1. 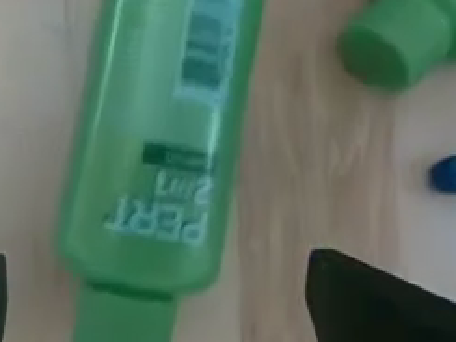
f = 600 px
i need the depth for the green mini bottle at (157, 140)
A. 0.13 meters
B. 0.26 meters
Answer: A.
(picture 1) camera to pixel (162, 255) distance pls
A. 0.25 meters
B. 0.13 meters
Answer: B.
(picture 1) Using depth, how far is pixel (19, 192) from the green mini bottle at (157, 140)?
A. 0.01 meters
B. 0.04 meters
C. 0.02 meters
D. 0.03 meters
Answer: B.
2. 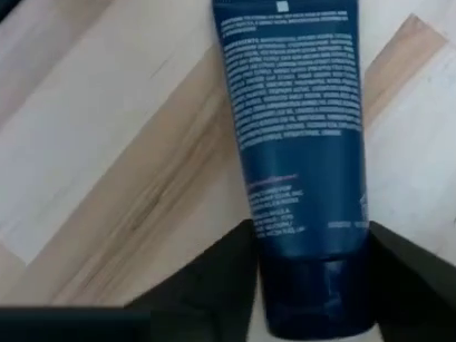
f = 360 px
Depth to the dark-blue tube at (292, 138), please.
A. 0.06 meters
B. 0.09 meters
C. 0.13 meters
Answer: B.
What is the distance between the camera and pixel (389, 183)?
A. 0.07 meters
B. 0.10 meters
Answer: B.
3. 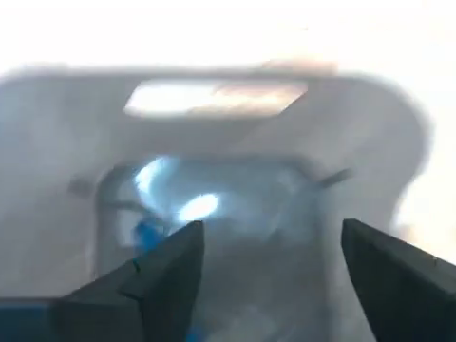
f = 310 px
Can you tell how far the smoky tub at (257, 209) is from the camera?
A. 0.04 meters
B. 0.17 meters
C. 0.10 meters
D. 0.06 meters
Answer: B.
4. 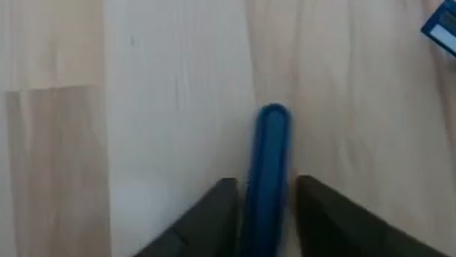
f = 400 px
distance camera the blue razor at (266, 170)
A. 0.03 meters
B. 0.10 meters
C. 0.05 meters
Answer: B.
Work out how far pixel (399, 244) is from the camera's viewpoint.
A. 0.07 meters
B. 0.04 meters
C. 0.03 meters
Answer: A.
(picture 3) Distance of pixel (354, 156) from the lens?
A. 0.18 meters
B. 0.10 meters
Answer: A.
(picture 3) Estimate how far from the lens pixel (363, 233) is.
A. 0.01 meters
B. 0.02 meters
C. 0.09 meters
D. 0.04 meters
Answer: C.
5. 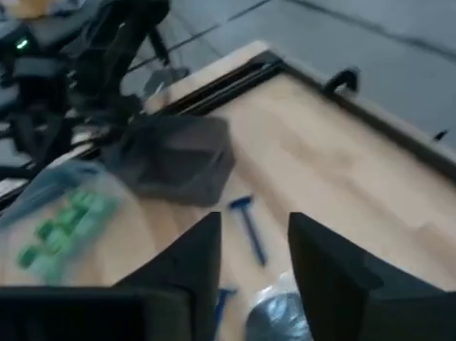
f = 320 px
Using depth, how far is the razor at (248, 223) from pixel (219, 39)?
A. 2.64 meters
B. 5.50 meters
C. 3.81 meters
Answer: A.
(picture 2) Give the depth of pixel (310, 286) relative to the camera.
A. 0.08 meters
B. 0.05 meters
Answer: A.
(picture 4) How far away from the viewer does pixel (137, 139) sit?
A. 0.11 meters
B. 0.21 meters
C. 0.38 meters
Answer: A.
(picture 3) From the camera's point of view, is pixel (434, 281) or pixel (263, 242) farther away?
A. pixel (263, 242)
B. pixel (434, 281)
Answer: A.
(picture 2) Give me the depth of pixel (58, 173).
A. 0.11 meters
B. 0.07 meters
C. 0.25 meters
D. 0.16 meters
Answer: A.
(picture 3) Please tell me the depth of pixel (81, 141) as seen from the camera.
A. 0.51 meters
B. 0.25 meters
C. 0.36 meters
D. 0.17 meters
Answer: D.
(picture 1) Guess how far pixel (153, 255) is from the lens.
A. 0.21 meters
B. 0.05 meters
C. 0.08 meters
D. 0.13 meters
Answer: D.
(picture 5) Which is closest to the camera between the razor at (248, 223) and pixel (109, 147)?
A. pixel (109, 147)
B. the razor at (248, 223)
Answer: B.
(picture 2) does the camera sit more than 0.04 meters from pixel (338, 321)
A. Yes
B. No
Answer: A.
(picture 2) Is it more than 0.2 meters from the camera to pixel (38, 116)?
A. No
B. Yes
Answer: A.
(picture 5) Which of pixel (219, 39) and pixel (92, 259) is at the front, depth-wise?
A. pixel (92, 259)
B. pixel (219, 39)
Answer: A.
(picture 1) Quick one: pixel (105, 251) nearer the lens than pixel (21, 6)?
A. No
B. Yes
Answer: B.
